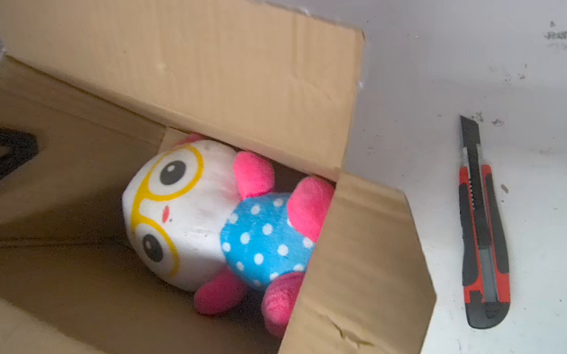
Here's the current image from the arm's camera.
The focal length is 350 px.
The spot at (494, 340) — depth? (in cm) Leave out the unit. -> 27.5
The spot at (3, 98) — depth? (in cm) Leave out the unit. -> 27.2
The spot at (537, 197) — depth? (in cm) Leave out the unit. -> 28.9
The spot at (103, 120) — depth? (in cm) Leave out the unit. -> 32.6
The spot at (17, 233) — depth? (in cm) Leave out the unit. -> 30.4
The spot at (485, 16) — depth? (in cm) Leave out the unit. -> 35.3
